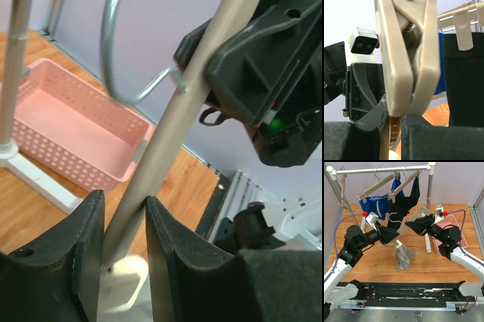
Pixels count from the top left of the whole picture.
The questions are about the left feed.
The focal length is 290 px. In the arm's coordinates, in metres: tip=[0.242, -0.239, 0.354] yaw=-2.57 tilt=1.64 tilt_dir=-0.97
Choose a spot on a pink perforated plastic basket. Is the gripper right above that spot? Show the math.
Pink perforated plastic basket: at (64, 161)
Where the gripper would land: (124, 200)
Error right in the image ≈ -0.010 m
Error up in the image ≈ 0.284 m
Image right, in the arm's axes = (cos(yaw), sin(yaw)) = (cos(-2.57), sin(-2.57)) = (-0.841, -0.541)
Image up, in the arm's axes = (-sin(yaw), cos(yaw)) = (0.541, -0.841)
Move = error right * image right + error up * image up = -0.010 * (-0.841, -0.541) + 0.284 * (0.541, -0.841) = (0.162, -0.233) m
Target = tip + move = (0.242, -0.239) + (0.162, -0.233) = (0.404, -0.472) m
Length of the move = sqrt(0.162^2 + (-0.233)^2) = 0.284 m
Lined up (within 0.02 m)? 0.284 >= 0.02, so no
